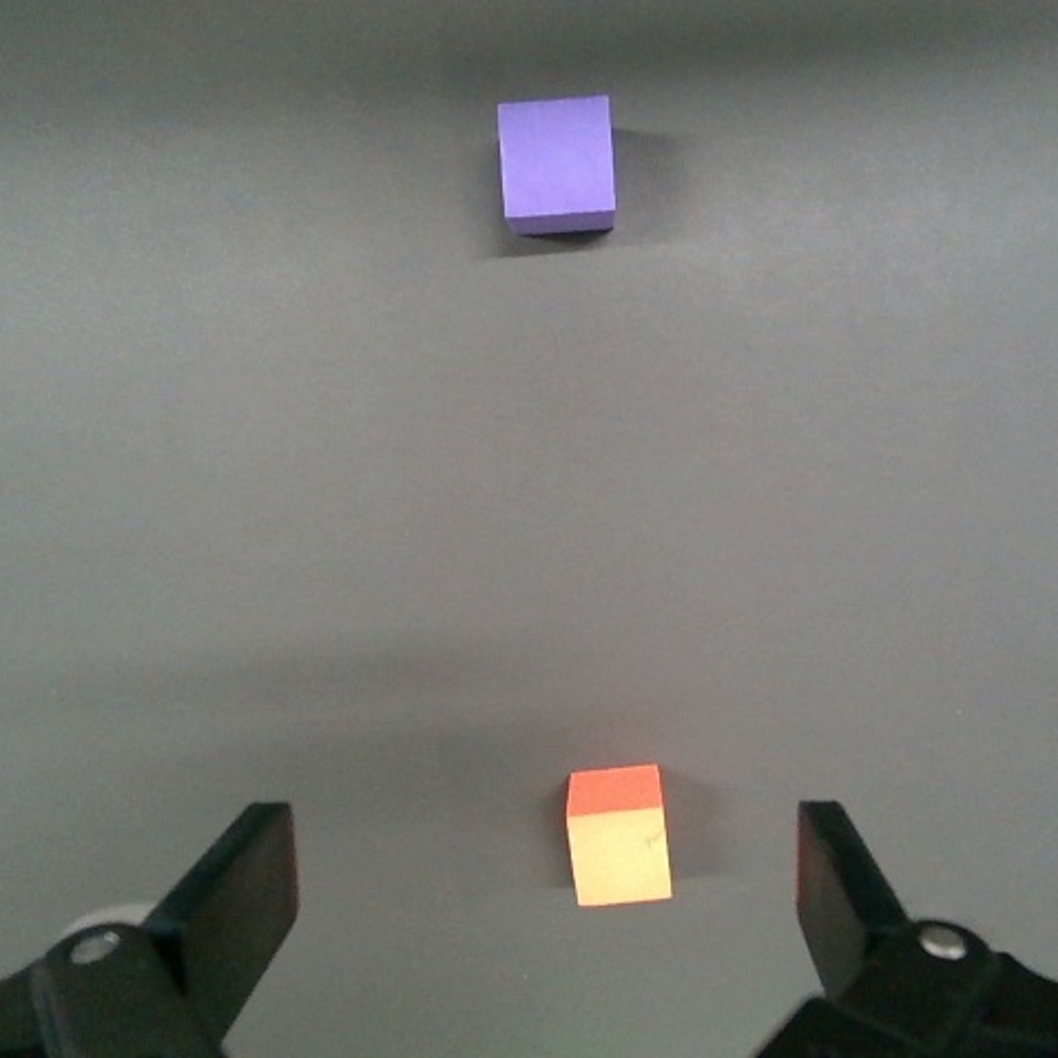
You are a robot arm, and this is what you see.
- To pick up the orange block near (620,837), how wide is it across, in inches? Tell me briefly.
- About 2.5 inches, judging by the image.
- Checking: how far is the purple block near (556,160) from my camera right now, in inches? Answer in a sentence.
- I'd estimate 18.4 inches.
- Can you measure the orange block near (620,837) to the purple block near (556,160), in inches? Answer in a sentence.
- My estimate is 15.8 inches.
